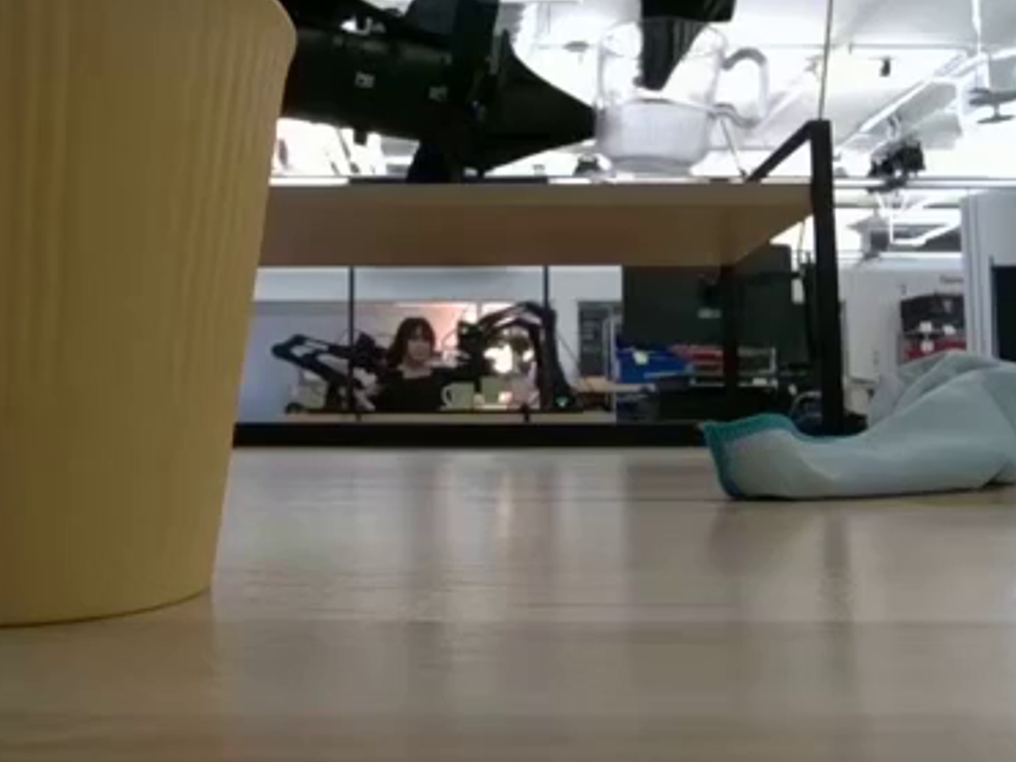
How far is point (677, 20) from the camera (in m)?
0.530
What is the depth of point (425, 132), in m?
0.519
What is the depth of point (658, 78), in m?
0.542
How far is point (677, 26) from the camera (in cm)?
53.1
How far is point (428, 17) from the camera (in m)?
0.523
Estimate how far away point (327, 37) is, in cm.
50.4
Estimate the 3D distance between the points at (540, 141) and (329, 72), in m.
0.128
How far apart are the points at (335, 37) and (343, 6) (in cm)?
4.7
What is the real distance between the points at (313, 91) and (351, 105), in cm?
2.3
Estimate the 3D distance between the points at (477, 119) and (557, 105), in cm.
5.0
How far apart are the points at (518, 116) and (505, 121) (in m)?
0.008
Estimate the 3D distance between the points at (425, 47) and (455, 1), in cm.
6.9
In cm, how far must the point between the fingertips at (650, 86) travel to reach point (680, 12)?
4.6
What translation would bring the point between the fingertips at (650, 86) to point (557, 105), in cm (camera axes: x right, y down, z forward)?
-6.0, 1.9, -3.0
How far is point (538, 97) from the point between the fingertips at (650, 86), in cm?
7.9
